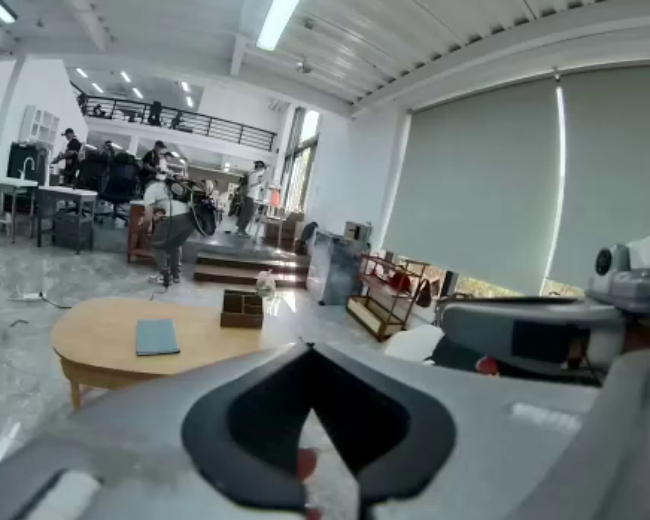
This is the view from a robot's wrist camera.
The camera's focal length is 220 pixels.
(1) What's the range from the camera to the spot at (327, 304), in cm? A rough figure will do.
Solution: 259 centimeters
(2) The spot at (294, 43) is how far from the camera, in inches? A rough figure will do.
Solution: 69 inches
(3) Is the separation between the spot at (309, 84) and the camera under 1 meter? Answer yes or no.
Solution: no
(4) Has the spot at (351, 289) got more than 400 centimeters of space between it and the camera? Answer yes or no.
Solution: no
